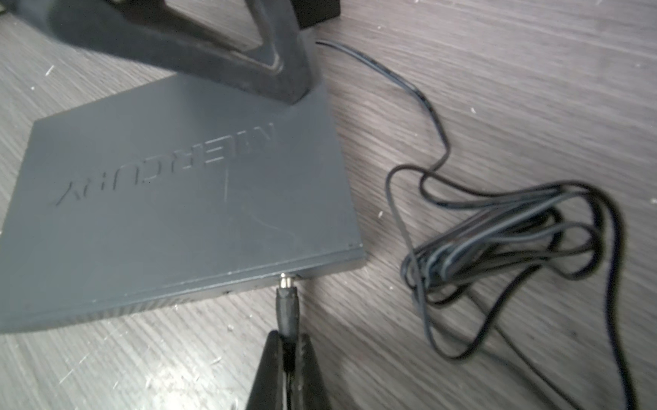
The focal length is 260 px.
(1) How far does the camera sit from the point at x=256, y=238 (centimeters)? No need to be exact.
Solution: 9
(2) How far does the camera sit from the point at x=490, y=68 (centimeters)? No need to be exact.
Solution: 13
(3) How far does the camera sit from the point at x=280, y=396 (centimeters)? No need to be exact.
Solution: 7
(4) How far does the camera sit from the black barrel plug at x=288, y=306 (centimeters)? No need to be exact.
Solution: 9
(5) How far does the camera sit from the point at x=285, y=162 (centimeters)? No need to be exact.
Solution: 10
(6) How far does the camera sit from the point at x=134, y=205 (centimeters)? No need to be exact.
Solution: 11
